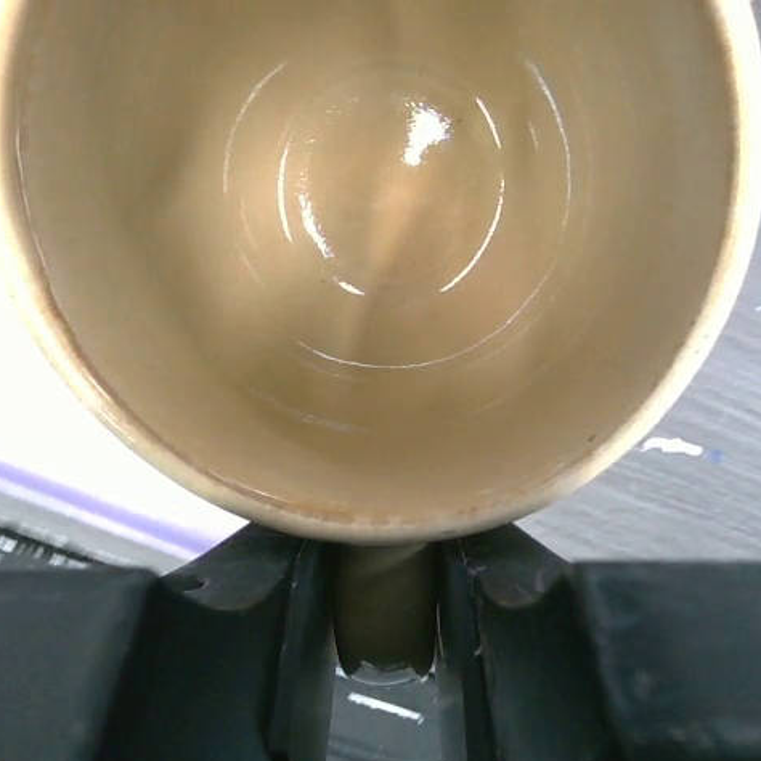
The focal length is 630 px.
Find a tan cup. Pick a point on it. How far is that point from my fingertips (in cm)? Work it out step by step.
Where the fingertips would meet: at (385, 468), depth ~ 14.9 cm
Tan cup: at (379, 264), depth ~ 13.6 cm
Ahead = object depth - fingertip depth = 13.6 - 14.9 = -1.3 cm
Right of the fingertips ~ -0.1 cm
Down from the fingertips ~ -4.5 cm
Straight-line distance = sqrt(ahead**2 + right**2 + down**2) = sqrt((-1.3)**2 + (-0.1)**2 + (-4.5)**2) = 4.7 cm
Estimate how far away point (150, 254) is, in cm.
10.2
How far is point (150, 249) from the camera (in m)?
0.10
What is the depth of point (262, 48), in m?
0.11
